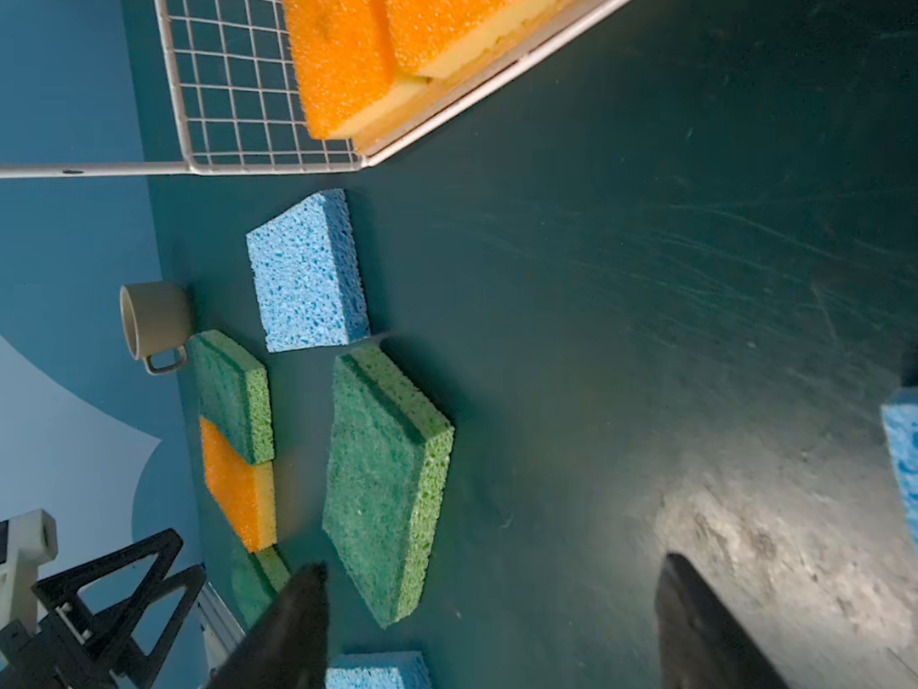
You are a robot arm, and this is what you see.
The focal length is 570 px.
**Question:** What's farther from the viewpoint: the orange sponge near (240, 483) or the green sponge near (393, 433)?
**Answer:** I'd go with the orange sponge.

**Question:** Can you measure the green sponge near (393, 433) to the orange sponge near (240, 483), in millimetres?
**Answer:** Close to 261 mm.

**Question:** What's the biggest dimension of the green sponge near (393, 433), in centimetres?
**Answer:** I'd guess 12.3 cm.

